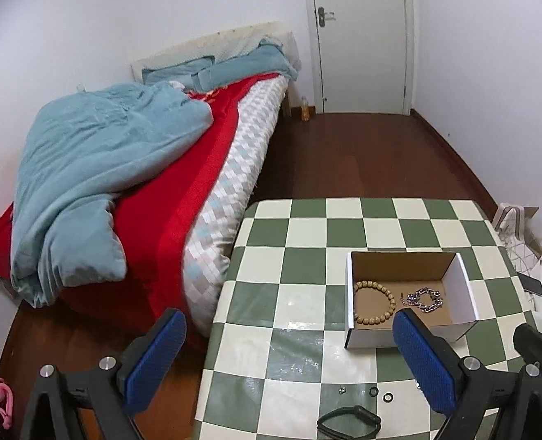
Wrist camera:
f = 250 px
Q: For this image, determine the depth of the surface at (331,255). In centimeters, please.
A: 42.7 cm.
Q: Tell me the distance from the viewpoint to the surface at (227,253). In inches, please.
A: 20.3 in.
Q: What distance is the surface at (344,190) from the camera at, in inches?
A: 50.2 in.
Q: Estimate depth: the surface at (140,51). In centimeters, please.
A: 182.3 cm.
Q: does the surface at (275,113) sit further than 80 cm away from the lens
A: Yes.
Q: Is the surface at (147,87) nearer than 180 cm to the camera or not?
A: Yes.
